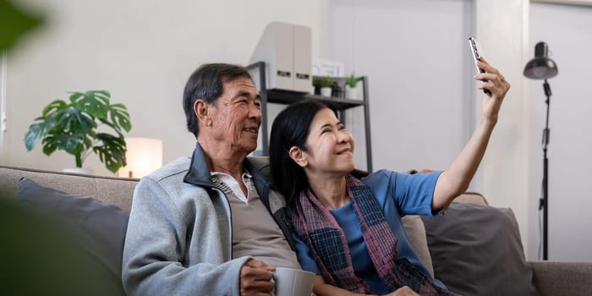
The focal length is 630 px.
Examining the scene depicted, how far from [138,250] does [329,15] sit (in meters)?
3.67

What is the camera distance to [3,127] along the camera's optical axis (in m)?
3.66

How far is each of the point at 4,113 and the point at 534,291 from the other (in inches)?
121

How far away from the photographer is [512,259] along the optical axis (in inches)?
79.0

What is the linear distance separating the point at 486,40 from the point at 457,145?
0.86 metres

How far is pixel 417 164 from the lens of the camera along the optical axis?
495cm

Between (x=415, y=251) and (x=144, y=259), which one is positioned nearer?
(x=144, y=259)

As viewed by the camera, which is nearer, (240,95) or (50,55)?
(240,95)

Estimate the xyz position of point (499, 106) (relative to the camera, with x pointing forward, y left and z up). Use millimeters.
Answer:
(1442, -462, 95)

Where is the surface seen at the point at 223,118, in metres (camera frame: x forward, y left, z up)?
(1.71, 0.19, 0.08)

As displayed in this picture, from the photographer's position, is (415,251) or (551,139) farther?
(551,139)

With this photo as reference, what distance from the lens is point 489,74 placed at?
54.3 inches

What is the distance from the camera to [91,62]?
402cm

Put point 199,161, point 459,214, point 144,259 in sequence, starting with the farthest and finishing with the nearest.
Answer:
1. point 459,214
2. point 199,161
3. point 144,259

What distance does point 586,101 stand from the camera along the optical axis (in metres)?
5.10

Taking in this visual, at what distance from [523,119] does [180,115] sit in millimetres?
2692

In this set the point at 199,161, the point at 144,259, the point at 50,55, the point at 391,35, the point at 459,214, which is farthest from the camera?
the point at 391,35

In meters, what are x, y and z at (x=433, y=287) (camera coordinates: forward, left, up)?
(1.63, -0.35, -0.36)

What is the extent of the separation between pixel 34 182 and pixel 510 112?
14.1 feet

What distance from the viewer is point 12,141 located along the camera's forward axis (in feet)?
12.3

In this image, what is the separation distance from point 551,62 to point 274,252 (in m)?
3.50

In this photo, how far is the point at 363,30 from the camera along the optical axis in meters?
4.84

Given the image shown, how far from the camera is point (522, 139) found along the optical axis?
16.5 ft
